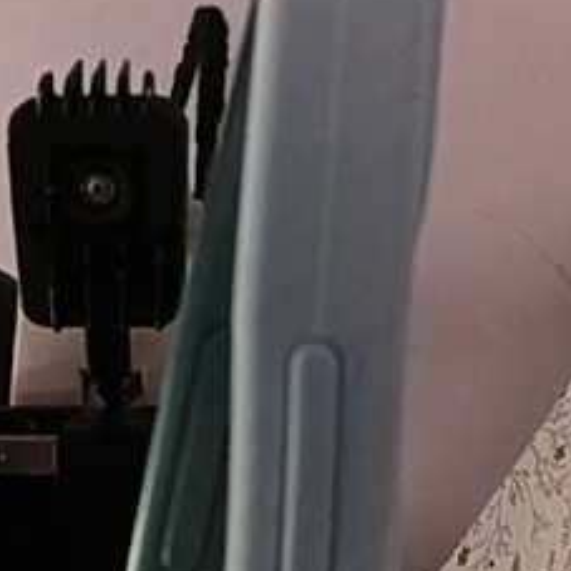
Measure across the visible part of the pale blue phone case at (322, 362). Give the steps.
Physical size ≈ 1.1 cm
Opposite edges: (234, 356), (402, 369)
Size in the image = √((402 − 234)² + (369 − 356)²) = 169 px
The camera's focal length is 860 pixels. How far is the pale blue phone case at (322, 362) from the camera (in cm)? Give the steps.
Depth = focal length × physical size ÷ size in the image = 860 × 1.1 ÷ 169 = 5.6 cm
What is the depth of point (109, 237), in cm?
17.3
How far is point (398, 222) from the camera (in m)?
0.055
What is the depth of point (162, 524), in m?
0.070
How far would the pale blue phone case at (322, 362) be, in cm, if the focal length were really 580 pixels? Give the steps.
Depth = focal length × physical size ÷ size in the image = 580 × 1.1 ÷ 169 = 3.8 cm
